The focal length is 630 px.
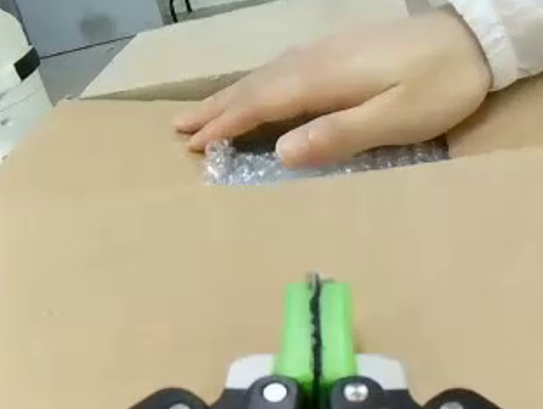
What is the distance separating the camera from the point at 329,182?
23.4 cm

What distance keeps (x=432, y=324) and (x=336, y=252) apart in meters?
0.045

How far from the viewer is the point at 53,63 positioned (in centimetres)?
402.8

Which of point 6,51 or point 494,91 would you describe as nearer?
point 494,91

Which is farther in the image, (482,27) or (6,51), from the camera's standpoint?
(6,51)

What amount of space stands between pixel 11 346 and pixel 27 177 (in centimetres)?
13.0

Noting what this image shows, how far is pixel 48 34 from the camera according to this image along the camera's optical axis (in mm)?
4145

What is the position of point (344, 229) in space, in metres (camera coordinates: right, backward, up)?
(0.024, -0.208, -0.009)

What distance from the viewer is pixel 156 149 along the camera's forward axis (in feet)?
0.996

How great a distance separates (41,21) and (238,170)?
170.26 inches

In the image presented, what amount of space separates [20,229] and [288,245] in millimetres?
123

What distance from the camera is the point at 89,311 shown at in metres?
0.200

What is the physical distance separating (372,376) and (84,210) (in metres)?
0.174

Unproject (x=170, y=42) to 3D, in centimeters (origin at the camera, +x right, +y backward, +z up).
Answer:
(-7.3, -43.3, 11.5)

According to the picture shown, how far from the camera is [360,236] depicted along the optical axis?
203 millimetres

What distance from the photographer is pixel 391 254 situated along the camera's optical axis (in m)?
0.192

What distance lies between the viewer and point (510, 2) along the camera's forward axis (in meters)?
0.261

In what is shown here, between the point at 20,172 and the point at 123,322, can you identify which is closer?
the point at 123,322

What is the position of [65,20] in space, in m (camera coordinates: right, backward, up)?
(-1.443, -4.056, 1.259)

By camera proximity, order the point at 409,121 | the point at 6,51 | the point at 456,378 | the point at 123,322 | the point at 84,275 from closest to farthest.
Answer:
the point at 456,378 → the point at 123,322 → the point at 84,275 → the point at 409,121 → the point at 6,51

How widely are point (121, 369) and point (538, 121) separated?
191 millimetres

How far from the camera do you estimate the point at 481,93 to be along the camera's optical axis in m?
0.259

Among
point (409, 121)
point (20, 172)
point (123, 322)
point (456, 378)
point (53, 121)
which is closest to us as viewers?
point (456, 378)
